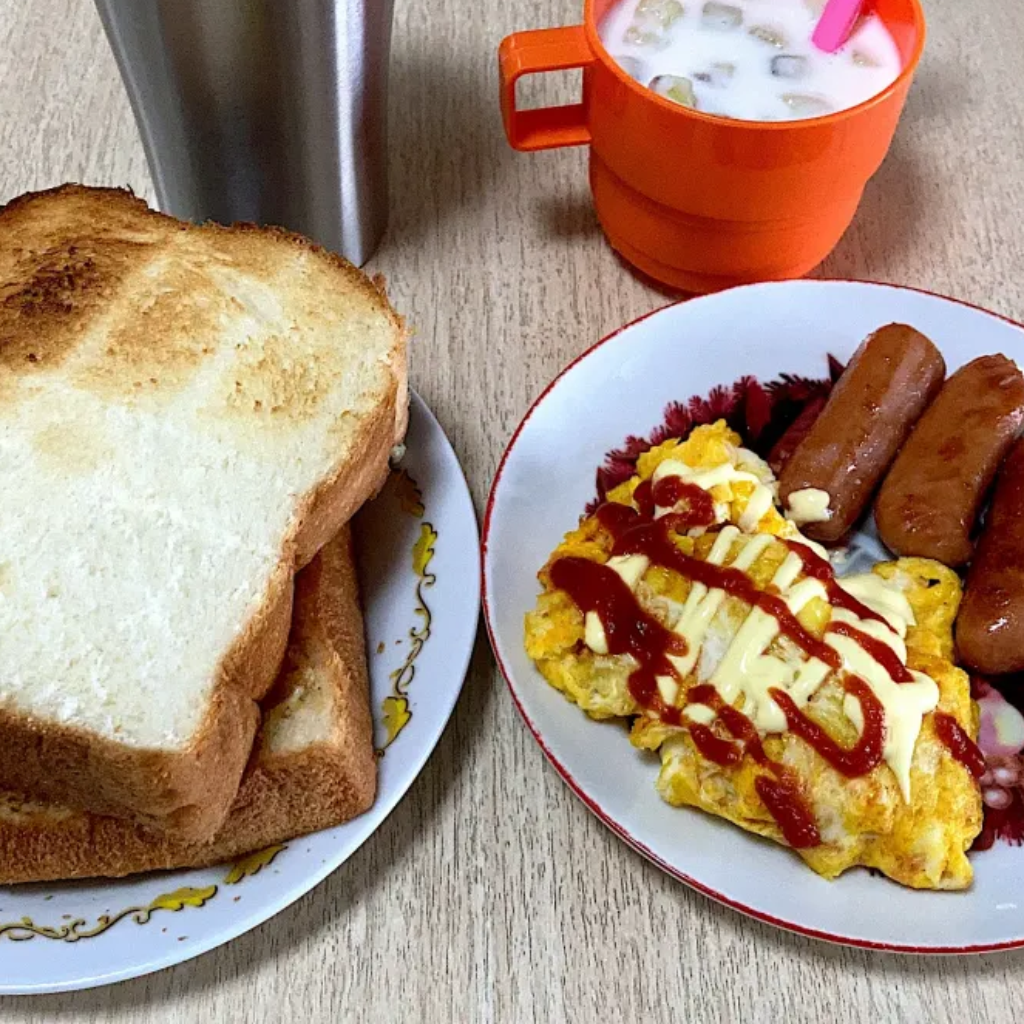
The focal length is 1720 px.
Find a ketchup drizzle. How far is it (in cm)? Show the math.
Position in the image: (740, 587)
Opposite edges: (595, 516), (975, 773)
Span in pixels = √((975 − 595)² + (773 − 516)²) = 459 px
True span ≈ 9.6 cm
Depth = focal length × true span ÷ span in pixels = 1720 × 9.6 ÷ 459 = 36.0 cm
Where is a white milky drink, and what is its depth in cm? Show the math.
Position in the image: (745, 44)
Opposite edges: (606, 19), (896, 71)
Span in pixels = √((896 − 606)² + (71 − 19)²) = 295 px
True span ≈ 7.2 cm
Depth = focal length × true span ÷ span in pixels = 1720 × 7.2 ÷ 295 = 42.0 cm
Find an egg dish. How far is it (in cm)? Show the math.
Position in the image: (766, 667)
Opposite edges: (590, 515), (970, 839)
Span in pixels = √((970 − 590)² + (839 − 515)²) = 499 px
True span ≈ 10.4 cm
Depth = focal length × true span ÷ span in pixels = 1720 × 10.4 ÷ 499 = 35.8 cm
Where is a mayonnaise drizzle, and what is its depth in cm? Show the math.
Position in the image: (763, 630)
Opposite edges: (655, 516), (918, 729)
Span in pixels = √((918 − 655)² + (729 − 516)²) = 338 px
True span ≈ 7.0 cm
Depth = focal length × true span ÷ span in pixels = 1720 × 7.0 ÷ 338 = 35.6 cm
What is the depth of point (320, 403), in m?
0.383
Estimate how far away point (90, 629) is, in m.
0.347
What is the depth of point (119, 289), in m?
0.397
